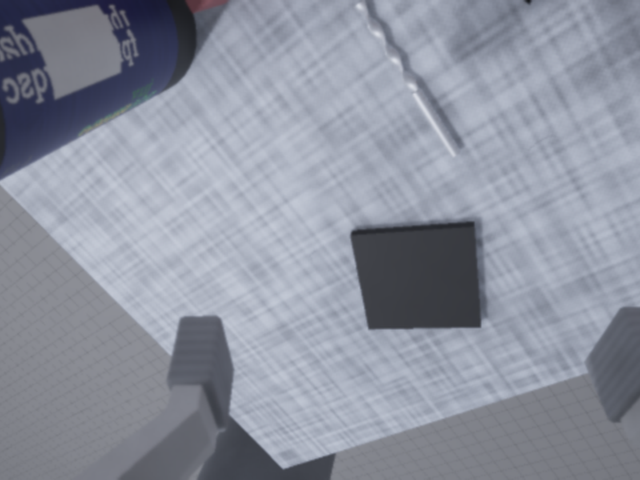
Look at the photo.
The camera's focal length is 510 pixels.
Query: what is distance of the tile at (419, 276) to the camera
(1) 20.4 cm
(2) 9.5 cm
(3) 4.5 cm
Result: 1
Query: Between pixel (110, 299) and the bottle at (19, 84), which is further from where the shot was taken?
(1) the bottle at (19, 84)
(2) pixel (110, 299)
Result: 2
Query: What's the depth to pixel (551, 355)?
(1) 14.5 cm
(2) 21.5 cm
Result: 2
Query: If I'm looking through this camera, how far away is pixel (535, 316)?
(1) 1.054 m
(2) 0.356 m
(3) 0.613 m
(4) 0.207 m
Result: 4
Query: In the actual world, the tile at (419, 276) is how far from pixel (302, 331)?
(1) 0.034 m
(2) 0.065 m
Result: 2
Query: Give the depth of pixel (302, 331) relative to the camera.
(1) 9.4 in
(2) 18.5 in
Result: 1
